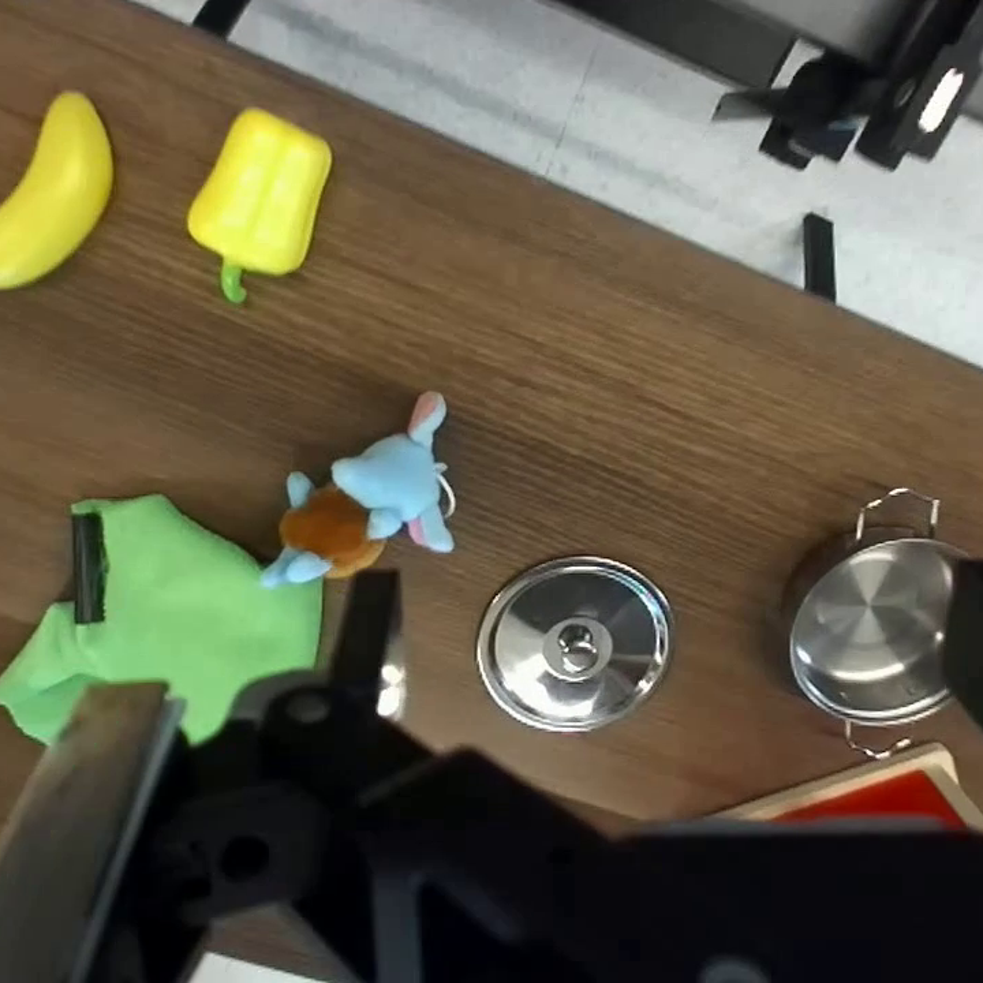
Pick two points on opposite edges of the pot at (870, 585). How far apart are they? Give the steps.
Physical size ≈ 10.1 cm
Endpoints: (805, 695), (963, 554)
Apparent size = √((963 - 805)² + (695 - 554)²) = 212 px
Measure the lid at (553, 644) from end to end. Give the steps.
Physical size ≈ 9.5 cm
Endpoints: (477, 644), (668, 644)
Apparent size = 668 - 477 = 191 px
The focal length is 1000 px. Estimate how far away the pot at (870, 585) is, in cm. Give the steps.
Depth = focal length × physical size / apparent size = 1000 × 10.1 / 212 = 47.6 cm
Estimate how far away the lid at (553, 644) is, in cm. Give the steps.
Depth = focal length × physical size / apparent size = 1000 × 9.5 / 191 = 49.7 cm
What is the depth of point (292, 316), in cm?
45.3
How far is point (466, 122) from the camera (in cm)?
108.2
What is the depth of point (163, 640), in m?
0.458
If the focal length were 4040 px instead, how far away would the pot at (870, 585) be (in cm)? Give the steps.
Depth = focal length × physical size / apparent size = 4040 × 10.1 / 212 = 192.5 cm
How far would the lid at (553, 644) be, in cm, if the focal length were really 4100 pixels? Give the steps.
Depth = focal length × physical size / apparent size = 4100 × 9.5 / 191 = 203.9 cm
